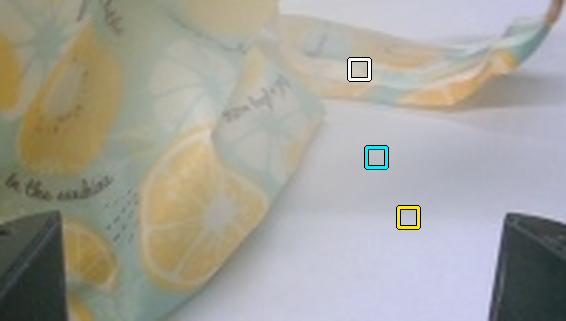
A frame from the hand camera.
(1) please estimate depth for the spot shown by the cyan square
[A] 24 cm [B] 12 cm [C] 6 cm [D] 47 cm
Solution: [A]
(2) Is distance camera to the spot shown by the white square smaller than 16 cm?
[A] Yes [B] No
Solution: [B]
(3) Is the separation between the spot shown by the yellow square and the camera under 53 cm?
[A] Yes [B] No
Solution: [A]
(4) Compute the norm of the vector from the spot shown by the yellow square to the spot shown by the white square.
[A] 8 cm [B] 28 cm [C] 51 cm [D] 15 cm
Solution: [A]
